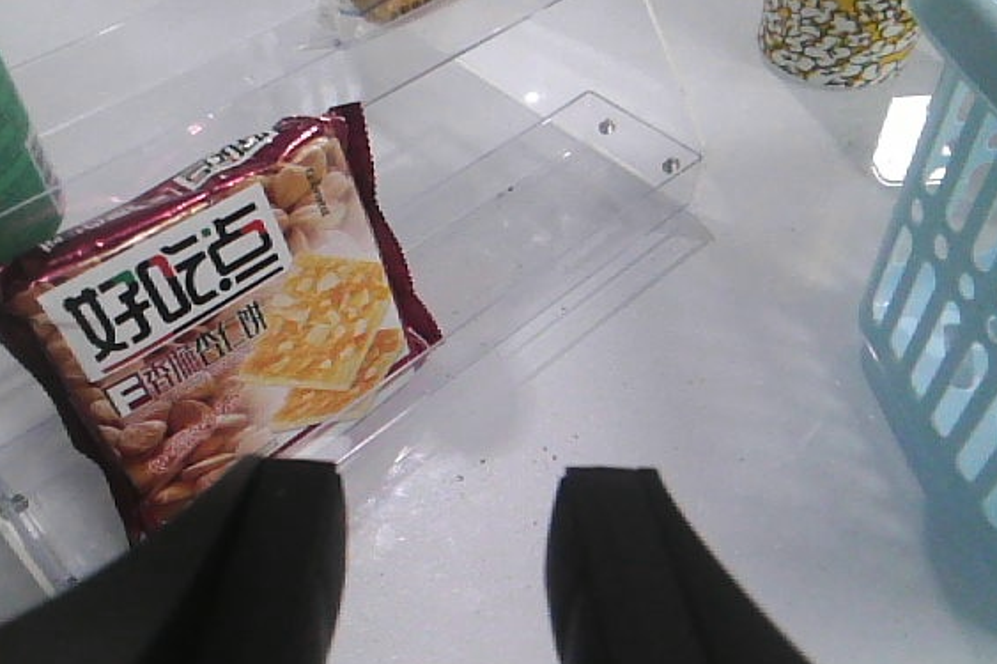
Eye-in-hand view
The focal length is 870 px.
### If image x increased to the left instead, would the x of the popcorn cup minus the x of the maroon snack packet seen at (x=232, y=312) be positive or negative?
Negative

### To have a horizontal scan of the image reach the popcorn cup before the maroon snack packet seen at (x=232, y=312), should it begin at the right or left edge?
Right

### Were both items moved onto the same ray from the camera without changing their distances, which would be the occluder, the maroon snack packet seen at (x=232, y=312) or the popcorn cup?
The maroon snack packet

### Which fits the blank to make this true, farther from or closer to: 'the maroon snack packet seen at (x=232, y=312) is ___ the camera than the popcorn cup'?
Closer to

